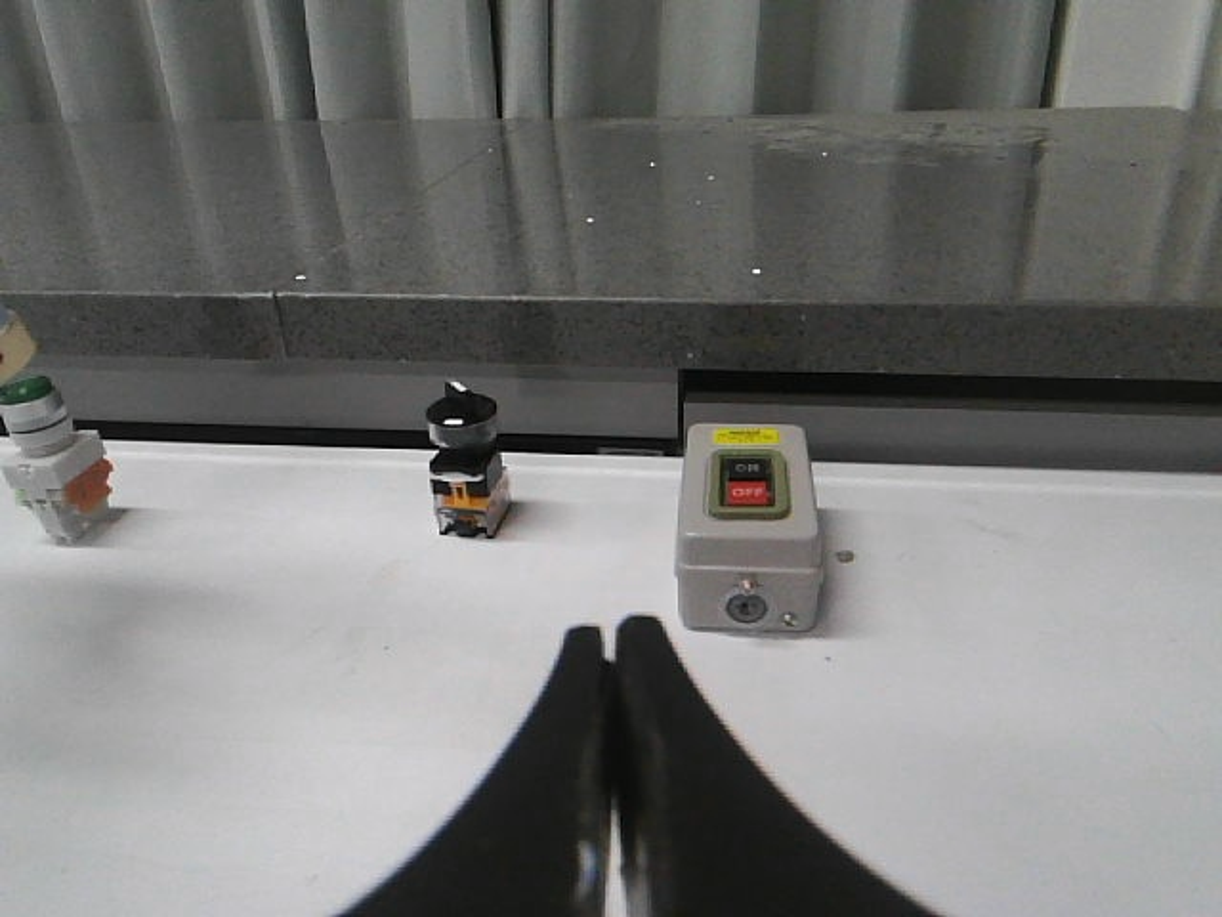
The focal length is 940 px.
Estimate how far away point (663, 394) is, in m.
0.527
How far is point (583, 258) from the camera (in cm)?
56.2
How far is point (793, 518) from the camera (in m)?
0.382
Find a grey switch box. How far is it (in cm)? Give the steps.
Pixel: (749, 545)
Endpoints: (678, 529), (818, 529)
Apparent size = 818 - 678 = 140 px
Actual size ≈ 5.5 cm
Distance from the camera = focal length · actual size / apparent size = 940 · 5.5 / 140 = 36.9 cm
